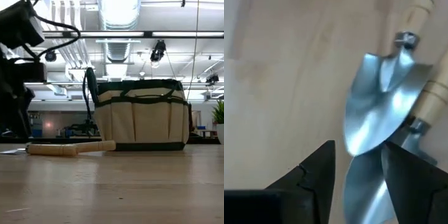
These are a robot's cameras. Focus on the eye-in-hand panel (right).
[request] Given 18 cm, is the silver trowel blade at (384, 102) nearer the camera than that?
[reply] yep
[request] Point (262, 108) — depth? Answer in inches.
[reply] 5.9 in
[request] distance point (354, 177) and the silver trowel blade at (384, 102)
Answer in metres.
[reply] 0.049 m
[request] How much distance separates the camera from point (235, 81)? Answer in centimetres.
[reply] 15.5 cm
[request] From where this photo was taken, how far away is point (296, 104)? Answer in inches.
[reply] 5.7 in
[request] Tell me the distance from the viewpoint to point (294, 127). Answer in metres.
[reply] 0.143 m
